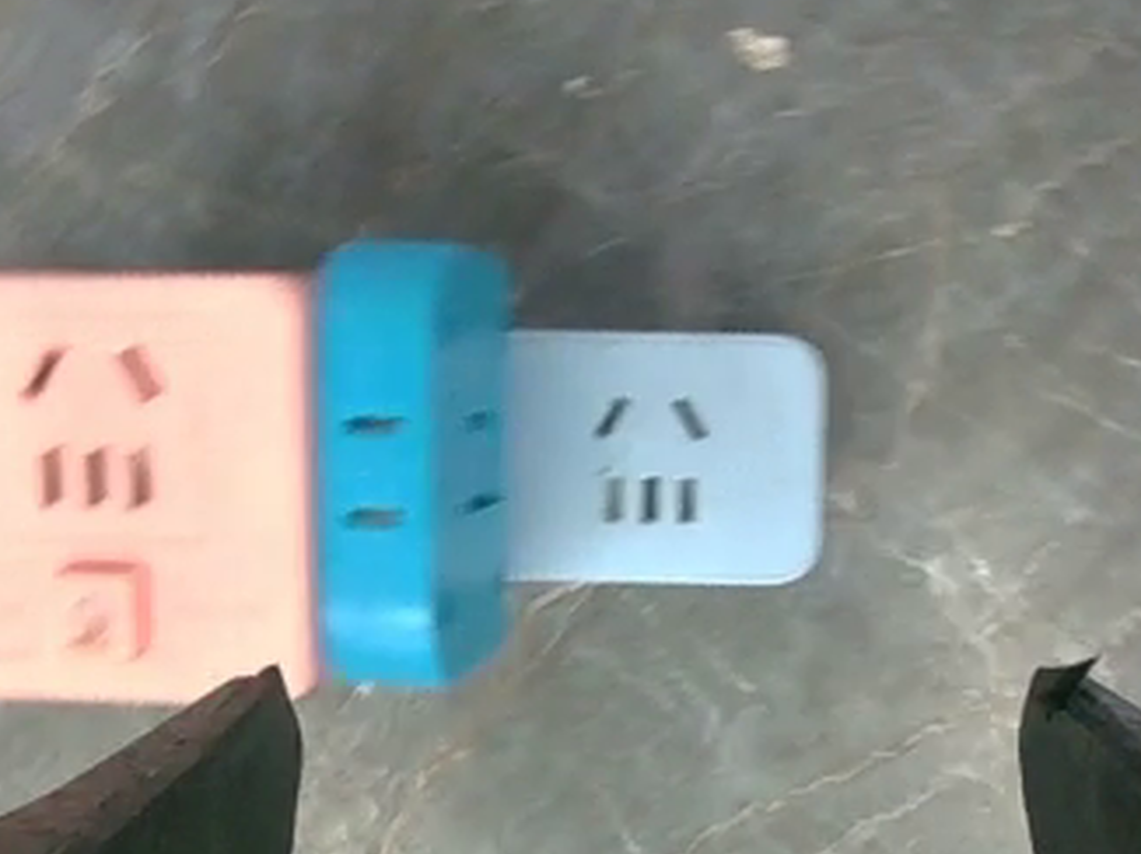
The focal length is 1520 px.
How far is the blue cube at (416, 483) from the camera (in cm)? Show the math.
True size ≈ 6.3 cm
Opposite edges: (416, 243), (416, 687)
Size in the image = 687 - 243 = 444 px
Depth = focal length × true size / size in the image = 1520 × 6.3 / 444 = 21.6 cm
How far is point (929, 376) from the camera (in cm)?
28.7
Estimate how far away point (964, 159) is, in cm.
28.2
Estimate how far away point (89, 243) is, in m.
0.293
